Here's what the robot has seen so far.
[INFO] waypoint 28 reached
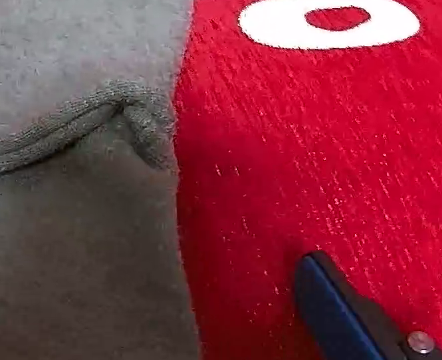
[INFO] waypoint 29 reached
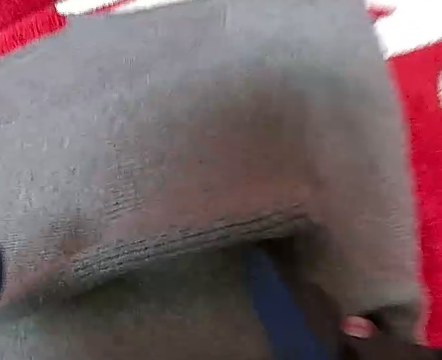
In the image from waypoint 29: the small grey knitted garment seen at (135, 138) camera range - 16.6 cm
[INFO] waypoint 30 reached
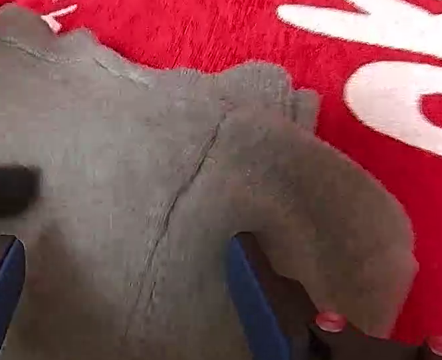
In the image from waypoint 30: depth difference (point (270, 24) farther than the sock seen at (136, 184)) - 9.1 cm
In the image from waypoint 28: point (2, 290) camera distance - 10.3 cm
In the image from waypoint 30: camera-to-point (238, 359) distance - 10.5 cm
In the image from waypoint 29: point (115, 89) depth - 19.5 cm
